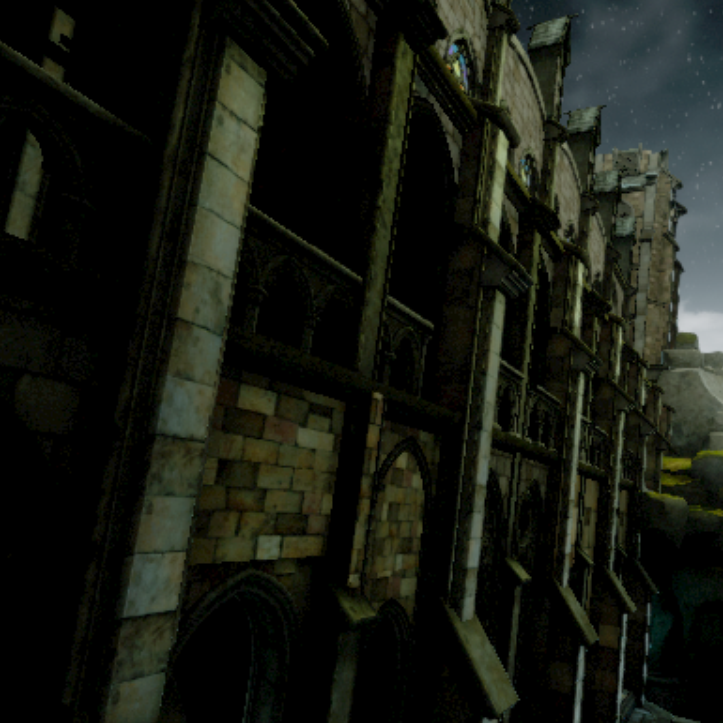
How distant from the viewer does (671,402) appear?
36.5 meters

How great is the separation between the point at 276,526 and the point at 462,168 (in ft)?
23.9

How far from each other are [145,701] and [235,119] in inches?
182

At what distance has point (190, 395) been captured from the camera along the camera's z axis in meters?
4.87

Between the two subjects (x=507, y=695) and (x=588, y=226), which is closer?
(x=507, y=695)

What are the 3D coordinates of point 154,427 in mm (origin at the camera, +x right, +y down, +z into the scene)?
(-1498, 506, 4624)

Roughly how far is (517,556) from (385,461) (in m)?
6.32

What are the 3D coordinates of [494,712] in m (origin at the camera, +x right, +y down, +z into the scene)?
(1.91, 5.03, 8.07)

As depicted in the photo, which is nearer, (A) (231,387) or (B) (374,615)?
(A) (231,387)

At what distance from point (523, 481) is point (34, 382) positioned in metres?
10.5

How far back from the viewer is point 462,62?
59.2 ft

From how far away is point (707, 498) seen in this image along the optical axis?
94.6ft

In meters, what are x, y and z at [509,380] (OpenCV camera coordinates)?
(3.02, 0.40, 11.84)

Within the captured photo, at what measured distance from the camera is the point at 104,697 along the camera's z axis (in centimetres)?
425

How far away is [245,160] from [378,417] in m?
3.45

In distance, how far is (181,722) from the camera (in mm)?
4678

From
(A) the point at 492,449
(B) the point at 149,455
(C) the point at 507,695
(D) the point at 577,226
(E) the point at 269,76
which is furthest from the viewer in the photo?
(D) the point at 577,226

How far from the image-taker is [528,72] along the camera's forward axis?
21.9 meters

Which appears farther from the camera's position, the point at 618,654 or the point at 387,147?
the point at 618,654

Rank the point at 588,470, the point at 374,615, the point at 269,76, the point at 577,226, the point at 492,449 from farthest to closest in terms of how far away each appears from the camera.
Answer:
the point at 577,226 → the point at 588,470 → the point at 492,449 → the point at 374,615 → the point at 269,76

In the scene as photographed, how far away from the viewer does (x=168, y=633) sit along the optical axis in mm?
4647

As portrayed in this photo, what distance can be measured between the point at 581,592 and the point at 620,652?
11.4 ft

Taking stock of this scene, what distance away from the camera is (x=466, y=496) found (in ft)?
30.6
